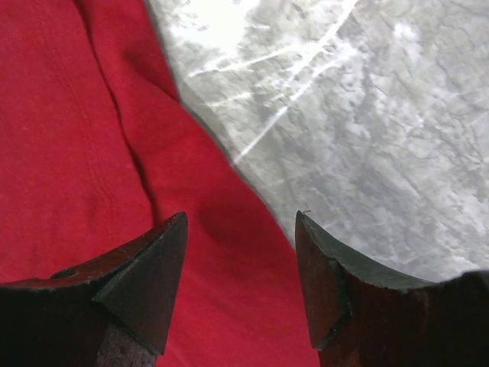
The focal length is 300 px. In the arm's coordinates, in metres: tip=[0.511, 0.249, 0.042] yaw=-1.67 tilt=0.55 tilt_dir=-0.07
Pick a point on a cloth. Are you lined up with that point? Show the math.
Cloth: pixel (104, 156)
Going straight down, the gripper lands at: (241, 209)
Offset right in the image ≈ -0.067 m
Offset up in the image ≈ 0.030 m
Image right, in the arm's axes = (cos(yaw), sin(yaw)) = (cos(-1.67), sin(-1.67)) = (-0.099, -0.995)
Image up, in the arm's axes = (-sin(yaw), cos(yaw)) = (0.995, -0.099)
Move = offset right × image right + offset up × image up = -0.067 × (-0.099, -0.995) + 0.030 × (0.995, -0.099) = (0.036, 0.064) m
New position = tip + move = (0.511, 0.249) + (0.036, 0.064) = (0.547, 0.313) m
Distance to move = √(0.036² + 0.064²) = 0.073 m
Lined up (within 0.02 m)? 0.073 ≥ 0.02, so no
